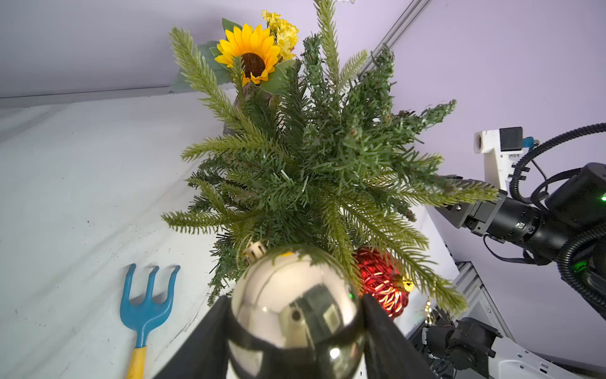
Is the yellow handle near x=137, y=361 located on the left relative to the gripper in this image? yes
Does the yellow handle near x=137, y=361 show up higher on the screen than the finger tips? No.
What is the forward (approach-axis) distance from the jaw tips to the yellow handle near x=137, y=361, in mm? About 106 millimetres.
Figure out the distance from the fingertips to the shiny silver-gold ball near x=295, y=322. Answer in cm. Around 2.7 centimetres to the shiny silver-gold ball near x=295, y=322.
